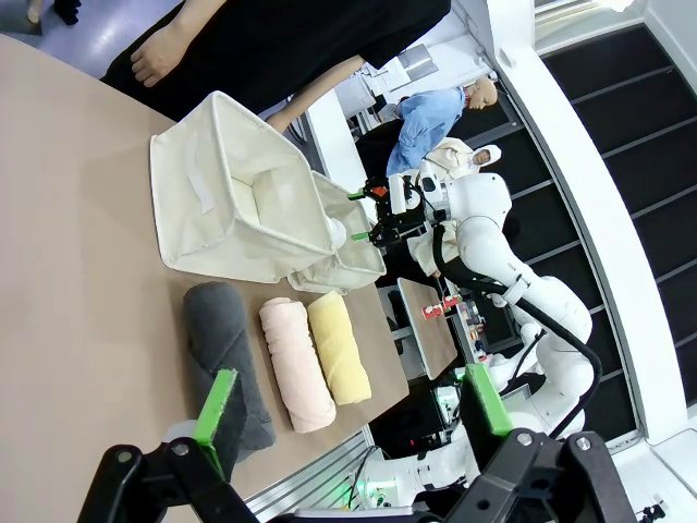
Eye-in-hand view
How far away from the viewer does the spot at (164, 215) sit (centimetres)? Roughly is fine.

49 cm.

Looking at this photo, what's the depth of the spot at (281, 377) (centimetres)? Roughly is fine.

59 cm.

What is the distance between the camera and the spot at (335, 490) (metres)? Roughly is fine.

0.88 m.

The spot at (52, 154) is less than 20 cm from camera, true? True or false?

False.

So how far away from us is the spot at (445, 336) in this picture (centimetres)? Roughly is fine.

258 cm.

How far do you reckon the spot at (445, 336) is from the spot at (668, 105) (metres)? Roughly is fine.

3.64 m.

